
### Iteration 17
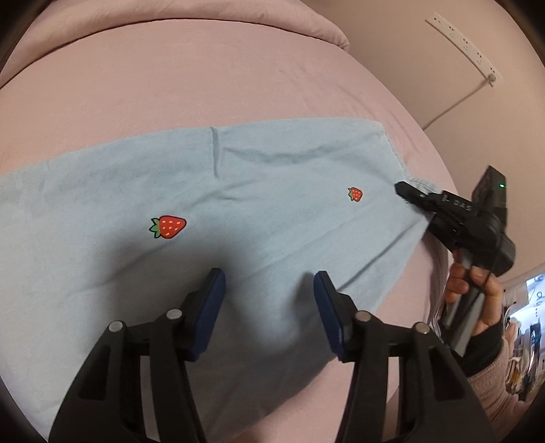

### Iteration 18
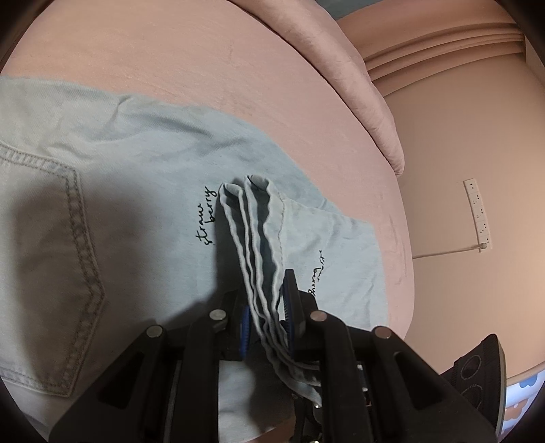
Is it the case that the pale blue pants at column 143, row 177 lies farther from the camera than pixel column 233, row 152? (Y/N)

N

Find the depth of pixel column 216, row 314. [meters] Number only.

0.076

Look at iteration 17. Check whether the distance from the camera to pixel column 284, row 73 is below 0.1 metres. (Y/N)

N

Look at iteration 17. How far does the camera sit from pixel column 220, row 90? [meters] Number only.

0.173

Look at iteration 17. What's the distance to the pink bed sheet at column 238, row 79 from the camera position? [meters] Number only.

0.195

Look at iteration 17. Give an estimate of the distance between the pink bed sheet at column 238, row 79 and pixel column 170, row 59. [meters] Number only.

0.092

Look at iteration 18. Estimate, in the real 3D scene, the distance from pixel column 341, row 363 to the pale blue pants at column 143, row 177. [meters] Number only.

0.106

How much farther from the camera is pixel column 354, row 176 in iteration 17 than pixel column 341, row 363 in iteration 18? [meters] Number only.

0.134

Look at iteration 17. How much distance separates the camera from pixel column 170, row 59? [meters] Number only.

0.170

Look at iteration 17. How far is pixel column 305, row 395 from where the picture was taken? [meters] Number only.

0.095

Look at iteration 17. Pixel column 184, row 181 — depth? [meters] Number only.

0.119

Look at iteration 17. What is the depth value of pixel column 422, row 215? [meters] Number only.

0.204

